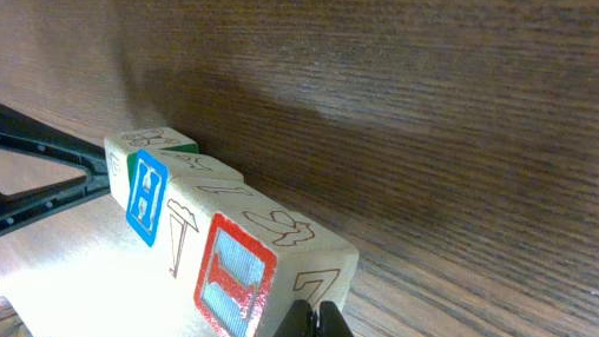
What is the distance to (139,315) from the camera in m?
0.28

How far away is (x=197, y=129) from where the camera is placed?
17.3cm

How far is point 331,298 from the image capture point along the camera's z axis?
0.337ft

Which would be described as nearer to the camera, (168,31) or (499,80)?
(499,80)

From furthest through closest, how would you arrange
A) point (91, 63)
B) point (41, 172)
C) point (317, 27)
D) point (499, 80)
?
point (41, 172) → point (91, 63) → point (317, 27) → point (499, 80)

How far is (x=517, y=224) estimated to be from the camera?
0.303ft

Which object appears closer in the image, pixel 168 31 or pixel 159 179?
pixel 159 179

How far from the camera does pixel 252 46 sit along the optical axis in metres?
0.14

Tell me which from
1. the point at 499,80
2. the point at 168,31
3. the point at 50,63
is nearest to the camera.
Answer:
the point at 499,80

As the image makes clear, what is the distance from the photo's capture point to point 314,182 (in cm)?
13.4

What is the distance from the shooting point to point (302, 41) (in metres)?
0.12

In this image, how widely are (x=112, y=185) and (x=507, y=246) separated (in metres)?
0.15

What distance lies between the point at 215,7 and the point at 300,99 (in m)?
0.05

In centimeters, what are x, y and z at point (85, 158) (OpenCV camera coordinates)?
(-9.5, -0.4, 17.3)

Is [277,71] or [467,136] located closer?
[467,136]

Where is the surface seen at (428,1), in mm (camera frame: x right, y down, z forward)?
(32, -41, 95)

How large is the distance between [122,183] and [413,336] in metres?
0.12

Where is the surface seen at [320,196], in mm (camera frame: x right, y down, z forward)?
(7, 10, 133)

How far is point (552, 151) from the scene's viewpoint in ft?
0.28

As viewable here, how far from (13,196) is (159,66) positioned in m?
0.09

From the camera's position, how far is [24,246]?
48.0cm

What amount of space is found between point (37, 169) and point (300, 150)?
0.33m

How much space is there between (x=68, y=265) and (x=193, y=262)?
1.056ft
